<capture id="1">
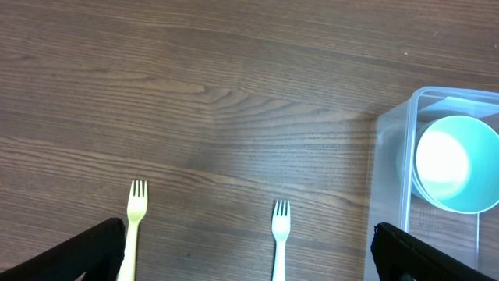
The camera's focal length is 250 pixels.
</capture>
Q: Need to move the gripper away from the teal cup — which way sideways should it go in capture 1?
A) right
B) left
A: B)
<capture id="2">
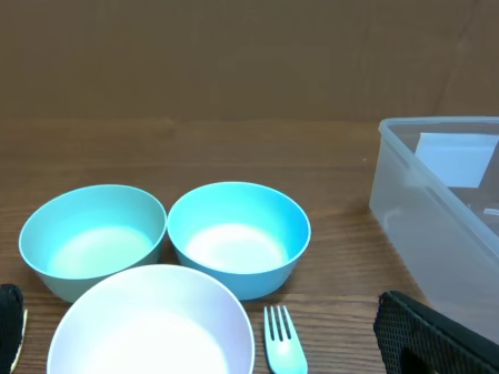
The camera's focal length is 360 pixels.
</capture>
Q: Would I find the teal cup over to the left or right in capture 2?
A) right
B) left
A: B)
